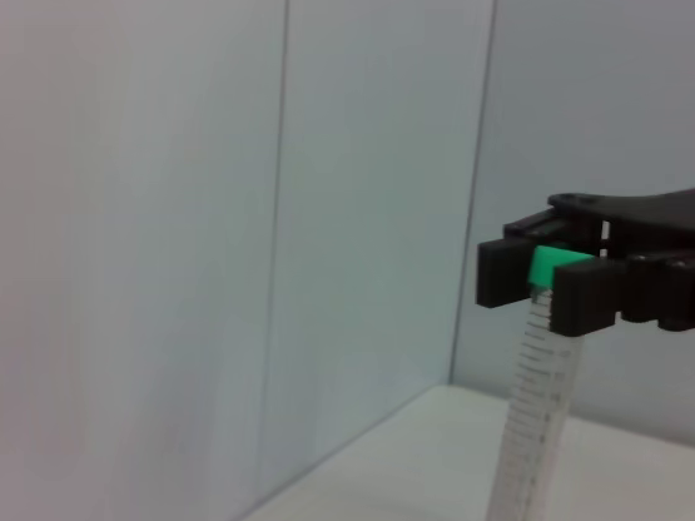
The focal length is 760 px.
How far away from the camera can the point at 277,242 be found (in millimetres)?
516

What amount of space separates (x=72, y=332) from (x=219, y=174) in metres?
0.13

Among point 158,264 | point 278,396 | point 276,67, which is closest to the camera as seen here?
point 158,264

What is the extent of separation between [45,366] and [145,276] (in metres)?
0.07

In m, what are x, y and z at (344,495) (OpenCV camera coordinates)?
(-0.002, 0.185, 0.597)

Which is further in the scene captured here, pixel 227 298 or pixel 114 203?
pixel 227 298

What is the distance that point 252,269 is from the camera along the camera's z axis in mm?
496

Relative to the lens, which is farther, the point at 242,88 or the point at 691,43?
the point at 691,43

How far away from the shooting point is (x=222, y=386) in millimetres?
494

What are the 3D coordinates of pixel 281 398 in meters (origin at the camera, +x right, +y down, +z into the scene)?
(-0.049, 0.103, 0.564)

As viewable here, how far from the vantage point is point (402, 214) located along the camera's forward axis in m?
0.69

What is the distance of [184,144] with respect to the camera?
417 mm

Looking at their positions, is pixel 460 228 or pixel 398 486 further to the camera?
pixel 460 228

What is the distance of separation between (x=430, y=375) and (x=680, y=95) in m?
0.37

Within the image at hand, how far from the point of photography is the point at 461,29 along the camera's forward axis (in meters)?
0.72

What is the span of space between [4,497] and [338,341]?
1.024 ft

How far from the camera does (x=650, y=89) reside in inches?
29.07

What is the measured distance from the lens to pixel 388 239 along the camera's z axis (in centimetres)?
67.1

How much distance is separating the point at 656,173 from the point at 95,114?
0.57 m

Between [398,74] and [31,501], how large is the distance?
0.42m

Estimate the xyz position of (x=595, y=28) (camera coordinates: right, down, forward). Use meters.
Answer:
(0.239, -0.224, 0.751)

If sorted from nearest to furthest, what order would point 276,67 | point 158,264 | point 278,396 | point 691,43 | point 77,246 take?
point 77,246 → point 158,264 → point 276,67 → point 278,396 → point 691,43

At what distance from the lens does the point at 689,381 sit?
2.529 ft
